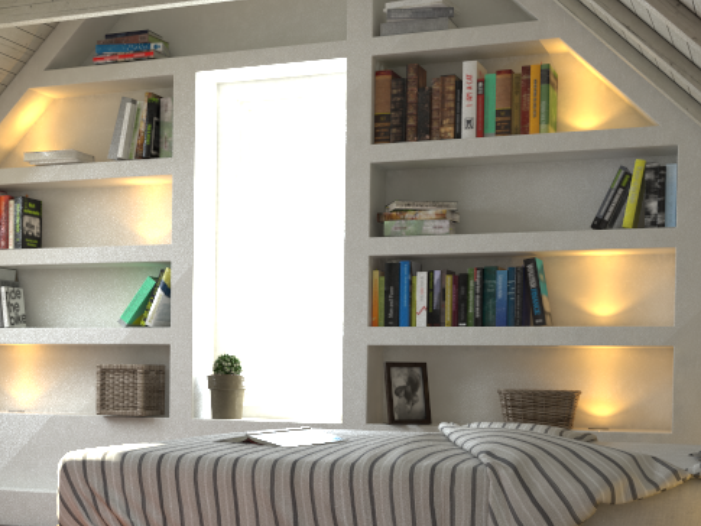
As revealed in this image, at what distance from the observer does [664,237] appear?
433 centimetres

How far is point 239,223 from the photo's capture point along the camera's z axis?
5119 millimetres

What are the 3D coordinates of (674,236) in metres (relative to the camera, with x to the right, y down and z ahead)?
(1.04, -0.08, 4.32)

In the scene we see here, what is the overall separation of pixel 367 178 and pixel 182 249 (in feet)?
2.53

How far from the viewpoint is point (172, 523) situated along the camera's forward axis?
108 inches

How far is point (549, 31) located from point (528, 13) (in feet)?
0.55

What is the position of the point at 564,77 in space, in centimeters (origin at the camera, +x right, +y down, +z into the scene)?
(74, -64, 468)

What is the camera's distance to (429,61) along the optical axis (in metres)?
4.80

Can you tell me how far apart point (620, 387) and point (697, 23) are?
2.06 m

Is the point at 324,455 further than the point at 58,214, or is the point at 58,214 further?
the point at 58,214

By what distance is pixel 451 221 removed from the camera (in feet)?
15.3

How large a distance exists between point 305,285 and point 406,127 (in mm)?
799

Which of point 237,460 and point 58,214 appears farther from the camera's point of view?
point 58,214

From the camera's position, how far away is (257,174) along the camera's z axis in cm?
519

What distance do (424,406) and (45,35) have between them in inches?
83.8

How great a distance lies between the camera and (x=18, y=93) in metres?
5.16

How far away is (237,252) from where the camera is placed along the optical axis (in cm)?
510

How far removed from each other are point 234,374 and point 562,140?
1.45 metres

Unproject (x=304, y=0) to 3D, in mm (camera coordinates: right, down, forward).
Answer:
(-186, -996, 5016)

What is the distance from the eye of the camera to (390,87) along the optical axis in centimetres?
470

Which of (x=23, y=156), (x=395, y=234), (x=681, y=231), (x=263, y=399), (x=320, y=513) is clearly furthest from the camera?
(x=23, y=156)

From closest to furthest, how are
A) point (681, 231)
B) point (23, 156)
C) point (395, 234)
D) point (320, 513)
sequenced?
1. point (320, 513)
2. point (681, 231)
3. point (395, 234)
4. point (23, 156)

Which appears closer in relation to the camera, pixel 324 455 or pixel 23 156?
pixel 324 455
